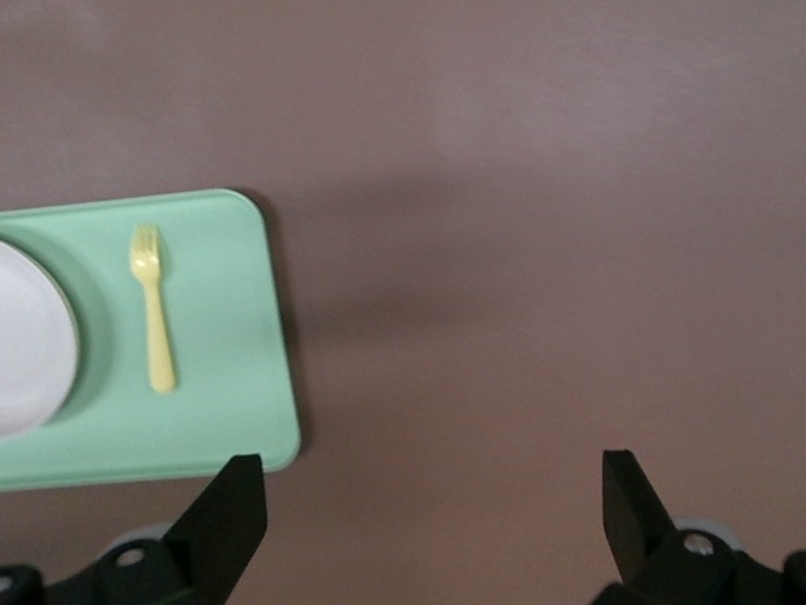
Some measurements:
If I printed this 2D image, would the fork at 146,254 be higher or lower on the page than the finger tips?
Higher.
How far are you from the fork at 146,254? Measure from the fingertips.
17.7 in.
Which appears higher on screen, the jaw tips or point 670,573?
The jaw tips.
